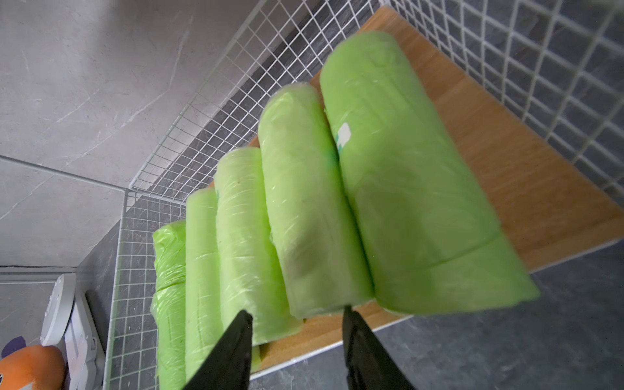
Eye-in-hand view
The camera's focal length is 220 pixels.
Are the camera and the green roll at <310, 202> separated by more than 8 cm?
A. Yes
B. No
A
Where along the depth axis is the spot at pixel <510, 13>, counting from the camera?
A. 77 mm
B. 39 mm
A
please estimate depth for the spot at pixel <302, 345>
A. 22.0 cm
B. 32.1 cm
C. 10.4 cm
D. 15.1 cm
D
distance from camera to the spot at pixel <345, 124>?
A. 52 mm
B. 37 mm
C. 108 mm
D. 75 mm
C
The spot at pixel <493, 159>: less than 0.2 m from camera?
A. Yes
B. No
A
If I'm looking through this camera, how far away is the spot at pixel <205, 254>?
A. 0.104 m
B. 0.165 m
B
